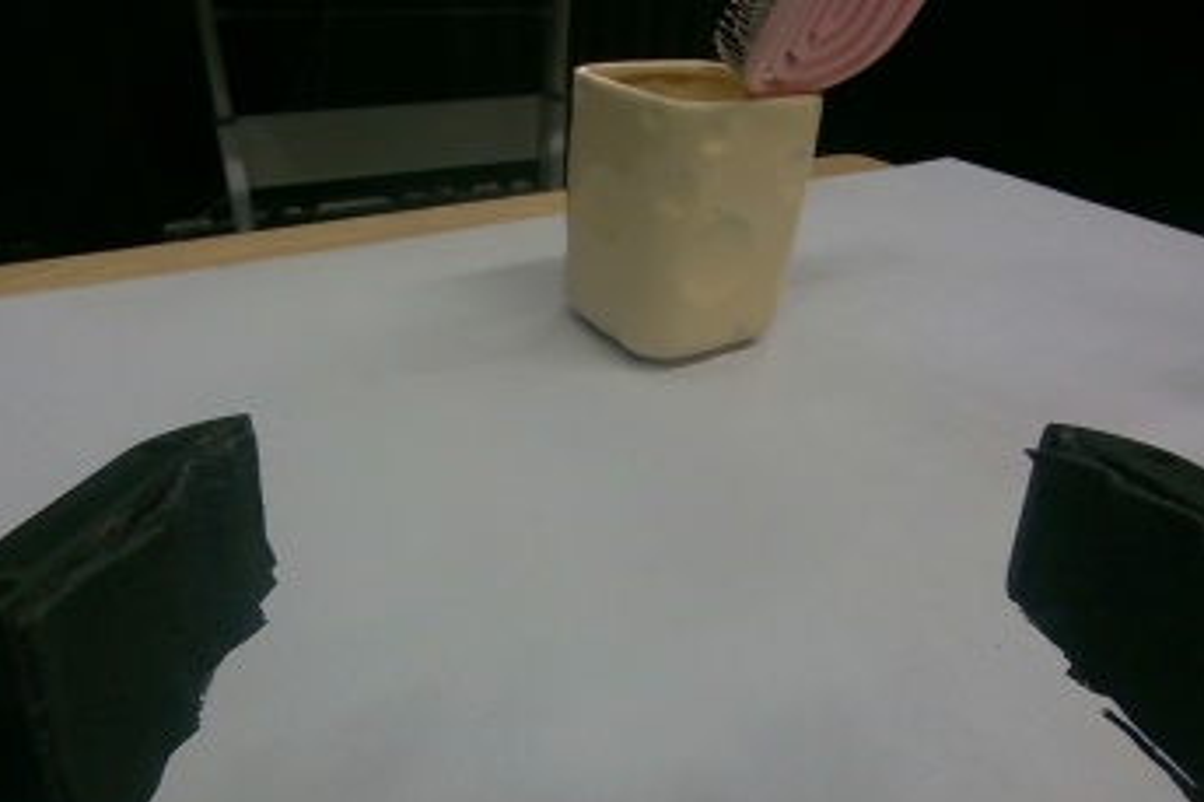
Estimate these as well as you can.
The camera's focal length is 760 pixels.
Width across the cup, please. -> I'd say 9.7 cm.
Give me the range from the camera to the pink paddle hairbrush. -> I'd say 28.2 cm.
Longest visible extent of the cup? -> 13.7 cm end to end.
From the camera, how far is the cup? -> Close to 28.0 cm.
